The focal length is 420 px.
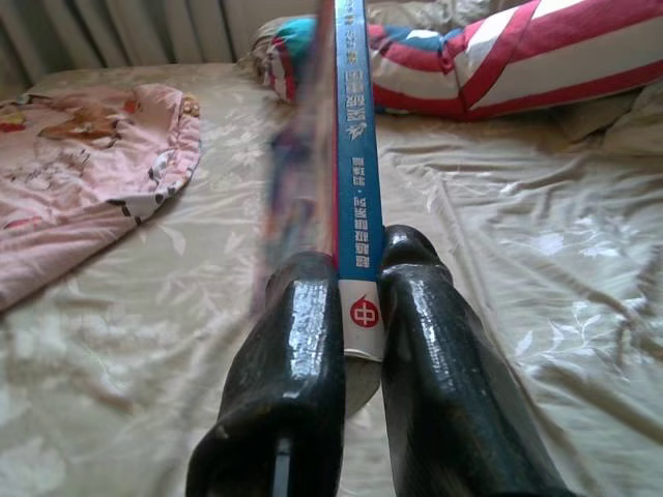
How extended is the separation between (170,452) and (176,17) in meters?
1.334

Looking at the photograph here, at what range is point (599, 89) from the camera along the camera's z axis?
2.616 feet

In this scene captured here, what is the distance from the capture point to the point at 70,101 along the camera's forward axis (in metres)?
1.071

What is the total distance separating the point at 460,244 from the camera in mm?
634

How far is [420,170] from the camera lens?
31.60 inches

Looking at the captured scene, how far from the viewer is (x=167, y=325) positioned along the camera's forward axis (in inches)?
21.10

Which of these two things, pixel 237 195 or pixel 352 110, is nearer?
pixel 352 110

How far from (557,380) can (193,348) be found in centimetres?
41.9

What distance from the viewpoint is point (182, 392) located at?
18.15 inches

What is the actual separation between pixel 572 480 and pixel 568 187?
54.3 centimetres

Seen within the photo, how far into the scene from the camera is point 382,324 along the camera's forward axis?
7.9 centimetres

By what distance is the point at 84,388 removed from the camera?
0.468 meters

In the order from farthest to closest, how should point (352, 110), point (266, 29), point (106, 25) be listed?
point (106, 25) > point (266, 29) > point (352, 110)

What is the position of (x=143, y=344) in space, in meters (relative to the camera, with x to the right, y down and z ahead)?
(-0.229, 0.124, 0.515)

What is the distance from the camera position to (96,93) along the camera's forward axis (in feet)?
3.644

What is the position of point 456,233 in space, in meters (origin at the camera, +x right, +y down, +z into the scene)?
(0.205, -0.018, 0.656)

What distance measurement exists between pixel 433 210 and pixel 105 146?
28.06 inches

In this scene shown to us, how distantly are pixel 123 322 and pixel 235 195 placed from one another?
1.031 feet

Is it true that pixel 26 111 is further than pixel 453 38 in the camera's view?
Yes

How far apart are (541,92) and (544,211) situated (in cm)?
29.6

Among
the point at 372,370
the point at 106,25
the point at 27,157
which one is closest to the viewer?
the point at 372,370

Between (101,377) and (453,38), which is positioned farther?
(453,38)

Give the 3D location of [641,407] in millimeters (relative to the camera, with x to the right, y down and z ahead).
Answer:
(322, 166, 419)
